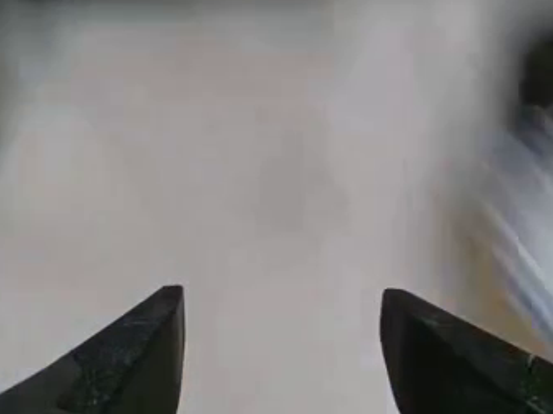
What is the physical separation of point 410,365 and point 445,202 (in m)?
0.398

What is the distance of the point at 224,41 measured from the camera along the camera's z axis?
24.83 inches

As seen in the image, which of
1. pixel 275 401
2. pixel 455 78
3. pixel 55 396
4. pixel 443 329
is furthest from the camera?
pixel 455 78

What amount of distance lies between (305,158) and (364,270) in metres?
0.133

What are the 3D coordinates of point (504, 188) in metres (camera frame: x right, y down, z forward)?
(0.195, -0.016, 0.474)

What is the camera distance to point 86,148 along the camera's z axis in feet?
1.884

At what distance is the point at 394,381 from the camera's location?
0.331ft

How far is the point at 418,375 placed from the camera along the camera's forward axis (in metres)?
0.090

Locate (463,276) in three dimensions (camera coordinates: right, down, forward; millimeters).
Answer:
(149, 57, 439)

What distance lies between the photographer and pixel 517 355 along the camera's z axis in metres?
0.077

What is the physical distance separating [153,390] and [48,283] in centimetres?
46.9

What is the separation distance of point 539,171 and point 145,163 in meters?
0.376

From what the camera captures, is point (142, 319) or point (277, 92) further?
point (277, 92)

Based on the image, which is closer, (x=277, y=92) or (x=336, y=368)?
(x=336, y=368)

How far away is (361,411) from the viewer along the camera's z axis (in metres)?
0.433

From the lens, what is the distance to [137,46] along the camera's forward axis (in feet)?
2.098

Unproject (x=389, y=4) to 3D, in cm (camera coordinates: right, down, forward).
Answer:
(12.9, -23.6, 63.3)

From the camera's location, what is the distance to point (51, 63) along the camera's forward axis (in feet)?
2.092

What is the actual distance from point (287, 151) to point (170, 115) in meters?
0.141

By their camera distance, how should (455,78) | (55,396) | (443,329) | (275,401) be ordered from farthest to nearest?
(455,78) → (275,401) → (443,329) → (55,396)

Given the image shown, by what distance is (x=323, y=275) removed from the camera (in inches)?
19.21

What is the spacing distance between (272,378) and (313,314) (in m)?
0.067
